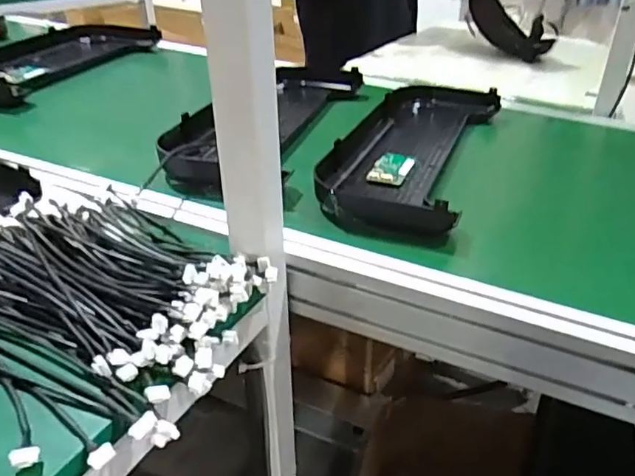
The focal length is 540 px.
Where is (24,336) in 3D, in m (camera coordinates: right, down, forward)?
(-0.232, 0.082, 0.483)

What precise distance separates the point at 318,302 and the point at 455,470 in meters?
0.68

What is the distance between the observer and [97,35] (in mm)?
1326

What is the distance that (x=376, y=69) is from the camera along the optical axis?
1199 millimetres

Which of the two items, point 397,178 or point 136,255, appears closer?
point 136,255

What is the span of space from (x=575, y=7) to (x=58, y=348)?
2.75 m

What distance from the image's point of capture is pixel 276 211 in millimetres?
542

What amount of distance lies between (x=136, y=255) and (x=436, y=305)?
0.29 m

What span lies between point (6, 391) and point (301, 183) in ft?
1.32

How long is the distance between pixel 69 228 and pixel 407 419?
81.7cm

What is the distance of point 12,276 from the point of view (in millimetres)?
520

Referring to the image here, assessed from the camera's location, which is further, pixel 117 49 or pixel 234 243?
pixel 117 49

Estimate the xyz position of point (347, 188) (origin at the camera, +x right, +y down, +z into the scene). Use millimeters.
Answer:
(44, -64, 715)

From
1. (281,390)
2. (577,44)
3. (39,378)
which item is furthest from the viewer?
(577,44)

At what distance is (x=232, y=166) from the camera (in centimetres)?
49.6

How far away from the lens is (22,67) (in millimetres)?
1167

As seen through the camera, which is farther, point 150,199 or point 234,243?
point 150,199

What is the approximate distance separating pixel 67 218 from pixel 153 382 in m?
0.25

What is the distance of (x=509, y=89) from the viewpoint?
115.7cm

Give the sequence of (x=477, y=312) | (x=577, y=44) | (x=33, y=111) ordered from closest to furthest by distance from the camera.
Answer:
(x=477, y=312)
(x=33, y=111)
(x=577, y=44)

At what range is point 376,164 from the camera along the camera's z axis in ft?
2.49

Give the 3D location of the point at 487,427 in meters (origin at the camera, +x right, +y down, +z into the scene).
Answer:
(0.350, 0.388, 1.050)

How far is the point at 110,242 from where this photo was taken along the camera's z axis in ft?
1.90
